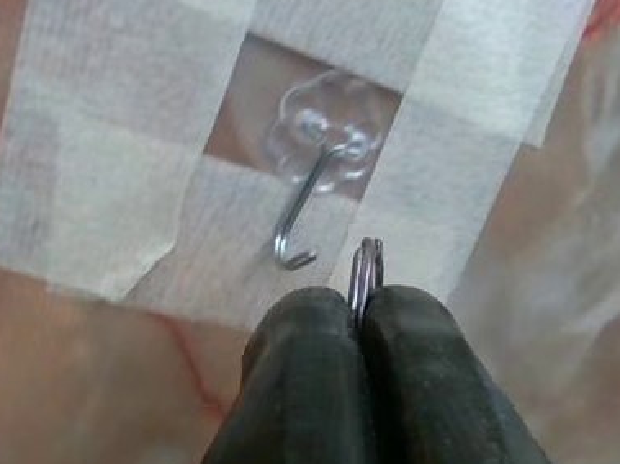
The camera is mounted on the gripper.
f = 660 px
Depth-wise, of the surface at x=197, y=332 and the surface at x=148, y=43, the nearer is the surface at x=148, y=43.
The range from the camera to the taped hook at x=301, y=198 is 13 cm.
Between the surface at x=58, y=350 and the surface at x=532, y=254, the more distant from the lens is the surface at x=532, y=254.
A straight line from the surface at x=197, y=332 to the taped hook at x=301, y=198 would be 3 cm long.
From where the picture was taken, the surface at x=249, y=223 is about 12 cm away.
Along the camera's viewing axis, the surface at x=460, y=306 is 15 cm out.
Measured from the camera, the surface at x=398, y=182 is 13 cm away.
A string stretched from the surface at x=249, y=223 to the surface at x=58, y=350 would measure 4 cm.
